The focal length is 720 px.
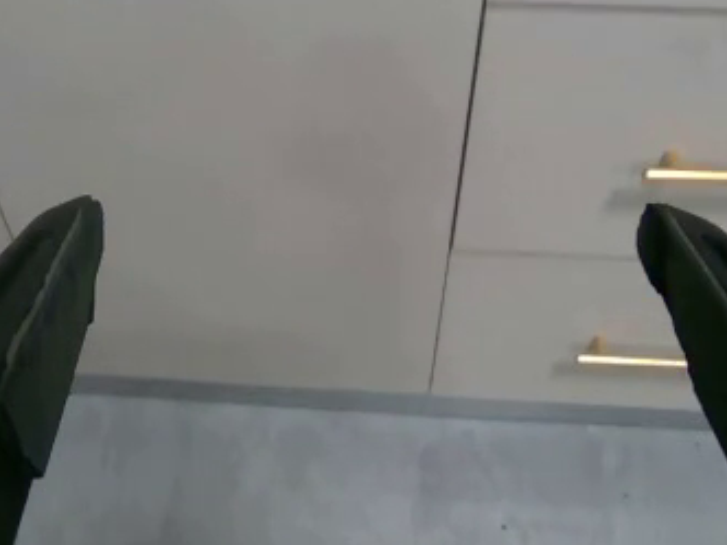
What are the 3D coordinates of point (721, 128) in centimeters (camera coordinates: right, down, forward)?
(25.8, -10.5, 52.3)

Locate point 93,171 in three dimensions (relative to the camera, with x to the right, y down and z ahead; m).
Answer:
(-0.217, -0.081, 0.563)

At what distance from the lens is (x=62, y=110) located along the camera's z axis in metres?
0.522

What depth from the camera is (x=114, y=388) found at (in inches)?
32.79

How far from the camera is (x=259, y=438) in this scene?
2.630 feet

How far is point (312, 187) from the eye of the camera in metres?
0.565

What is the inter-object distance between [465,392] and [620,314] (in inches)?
6.92

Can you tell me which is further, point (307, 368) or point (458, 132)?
point (307, 368)

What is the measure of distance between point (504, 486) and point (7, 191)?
0.567m

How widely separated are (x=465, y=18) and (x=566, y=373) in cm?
39.8

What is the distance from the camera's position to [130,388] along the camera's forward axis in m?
0.834

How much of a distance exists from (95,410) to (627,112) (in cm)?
65.5

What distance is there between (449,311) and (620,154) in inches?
8.20

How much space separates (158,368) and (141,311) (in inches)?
3.48

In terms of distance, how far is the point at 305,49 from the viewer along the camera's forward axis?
480mm

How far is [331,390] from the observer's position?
809mm

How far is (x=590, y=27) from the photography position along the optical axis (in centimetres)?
46.8

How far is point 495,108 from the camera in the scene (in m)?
0.511

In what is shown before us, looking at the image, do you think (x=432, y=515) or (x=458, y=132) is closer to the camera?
(x=458, y=132)

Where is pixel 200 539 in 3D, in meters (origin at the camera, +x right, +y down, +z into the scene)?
(-0.166, 0.273, 0.737)

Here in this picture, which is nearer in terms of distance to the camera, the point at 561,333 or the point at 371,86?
the point at 371,86
